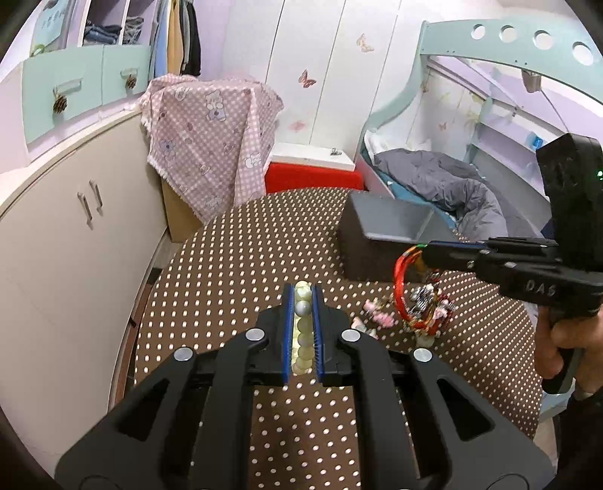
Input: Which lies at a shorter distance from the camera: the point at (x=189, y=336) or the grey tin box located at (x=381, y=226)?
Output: point at (x=189, y=336)
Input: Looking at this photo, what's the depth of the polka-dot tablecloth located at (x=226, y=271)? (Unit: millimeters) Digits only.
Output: 241
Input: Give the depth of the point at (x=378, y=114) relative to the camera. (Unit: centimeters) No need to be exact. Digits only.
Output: 152
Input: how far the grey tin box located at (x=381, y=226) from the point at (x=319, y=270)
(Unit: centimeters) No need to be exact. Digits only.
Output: 9
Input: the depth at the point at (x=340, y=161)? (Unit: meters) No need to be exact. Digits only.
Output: 1.48
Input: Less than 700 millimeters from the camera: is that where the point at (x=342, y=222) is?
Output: Yes.
